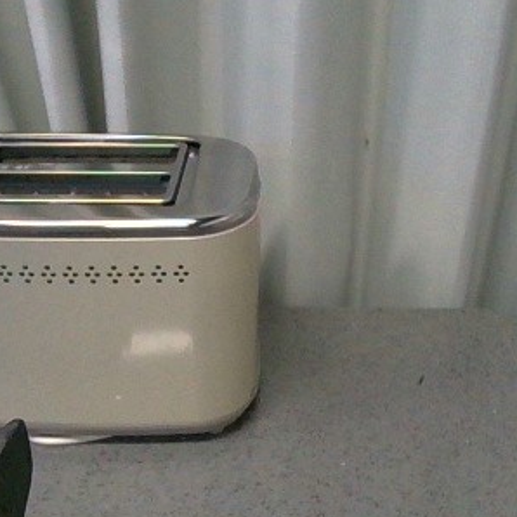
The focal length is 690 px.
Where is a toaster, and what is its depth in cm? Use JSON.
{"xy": [78, 295], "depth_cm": 42.5}
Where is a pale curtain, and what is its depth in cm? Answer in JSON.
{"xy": [469, 68], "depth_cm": 54.8}
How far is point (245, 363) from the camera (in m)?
0.481
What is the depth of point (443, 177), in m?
0.605
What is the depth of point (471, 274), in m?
0.657
